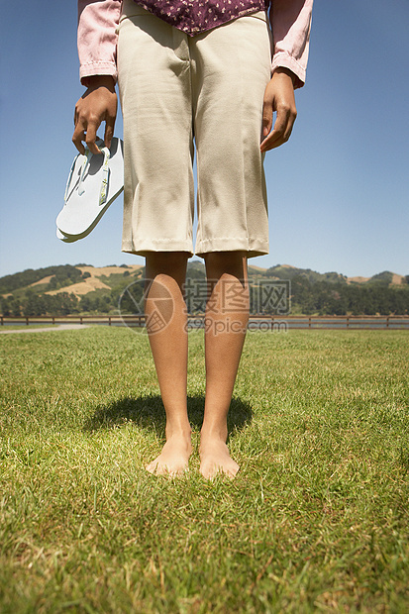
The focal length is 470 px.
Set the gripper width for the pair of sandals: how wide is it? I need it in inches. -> 3.9
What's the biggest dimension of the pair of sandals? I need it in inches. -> 9.1
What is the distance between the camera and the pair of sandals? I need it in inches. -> 37.3
